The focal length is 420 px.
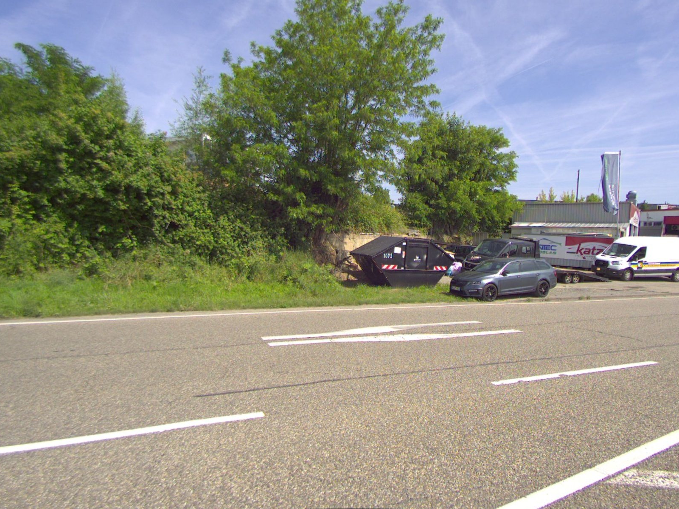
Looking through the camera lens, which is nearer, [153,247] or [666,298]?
[153,247]

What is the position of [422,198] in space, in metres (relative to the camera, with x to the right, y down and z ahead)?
(5.70, -3.71, 28.53)

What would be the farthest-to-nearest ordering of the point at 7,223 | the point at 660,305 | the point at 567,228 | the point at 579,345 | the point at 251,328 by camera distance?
the point at 567,228
the point at 660,305
the point at 7,223
the point at 251,328
the point at 579,345

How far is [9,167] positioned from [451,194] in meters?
23.1

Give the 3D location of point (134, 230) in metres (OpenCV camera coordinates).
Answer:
(-6.90, -0.78, 14.40)

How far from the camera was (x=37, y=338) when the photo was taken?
7278mm

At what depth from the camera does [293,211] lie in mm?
15089

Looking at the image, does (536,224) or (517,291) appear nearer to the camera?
(517,291)

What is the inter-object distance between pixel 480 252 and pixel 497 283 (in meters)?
5.22

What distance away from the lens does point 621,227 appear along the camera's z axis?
30.1 meters

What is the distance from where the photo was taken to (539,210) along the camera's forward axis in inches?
1389

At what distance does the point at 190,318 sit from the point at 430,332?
5.30 m

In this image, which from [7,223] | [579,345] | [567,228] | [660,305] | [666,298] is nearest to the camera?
[579,345]

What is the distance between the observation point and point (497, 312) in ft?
36.2

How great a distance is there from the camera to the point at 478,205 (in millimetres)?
30790

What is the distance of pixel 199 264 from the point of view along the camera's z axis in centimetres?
1429

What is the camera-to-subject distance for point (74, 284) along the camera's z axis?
1180cm

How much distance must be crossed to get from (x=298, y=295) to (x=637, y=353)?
8.60 meters

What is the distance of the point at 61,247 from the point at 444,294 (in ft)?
41.0

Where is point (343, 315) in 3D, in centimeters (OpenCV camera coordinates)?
(11, 141, 1003)

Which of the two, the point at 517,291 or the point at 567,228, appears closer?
the point at 517,291

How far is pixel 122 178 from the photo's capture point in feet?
42.2

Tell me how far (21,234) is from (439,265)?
14304mm
